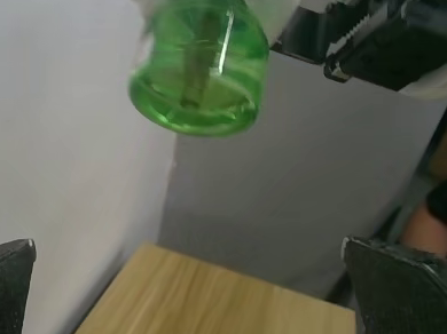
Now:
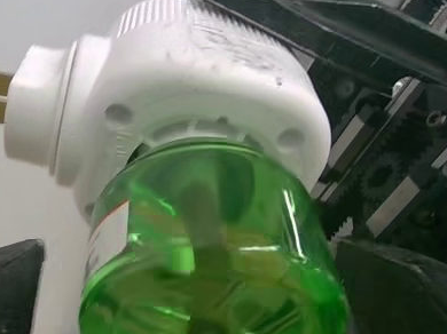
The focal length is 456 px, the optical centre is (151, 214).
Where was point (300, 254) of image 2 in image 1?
moved
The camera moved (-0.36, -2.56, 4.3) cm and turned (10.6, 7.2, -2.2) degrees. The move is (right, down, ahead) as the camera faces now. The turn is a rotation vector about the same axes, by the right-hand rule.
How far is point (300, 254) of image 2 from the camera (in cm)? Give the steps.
In image 1: it moved, so can't triangulate
Depth by eye ≈ 7.6 cm
